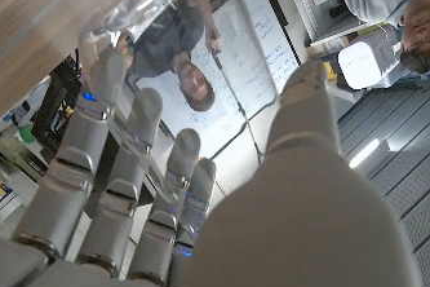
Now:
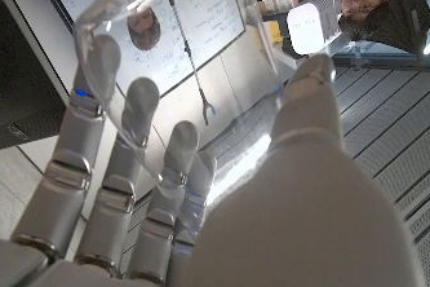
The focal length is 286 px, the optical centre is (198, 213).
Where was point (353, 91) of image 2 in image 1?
[424, 113]
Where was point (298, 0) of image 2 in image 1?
[348, 40]
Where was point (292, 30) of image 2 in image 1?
[345, 67]
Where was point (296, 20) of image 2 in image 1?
[348, 58]
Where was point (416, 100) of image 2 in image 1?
out of view
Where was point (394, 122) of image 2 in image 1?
out of view
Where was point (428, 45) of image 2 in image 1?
out of view
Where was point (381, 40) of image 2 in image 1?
out of view
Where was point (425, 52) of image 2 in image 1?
out of view
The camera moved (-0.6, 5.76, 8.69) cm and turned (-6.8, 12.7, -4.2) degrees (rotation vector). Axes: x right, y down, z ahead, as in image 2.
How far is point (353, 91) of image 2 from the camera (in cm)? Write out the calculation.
In image 1: (424, 113)
Lens distortion: small, but non-square pixels can throw off triangulation
Depth by eye ~ 230.1 cm
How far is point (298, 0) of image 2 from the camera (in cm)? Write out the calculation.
In image 1: (348, 40)
Lens distortion: small, but non-square pixels can throw off triangulation
Depth by eye ~ 207.8 cm
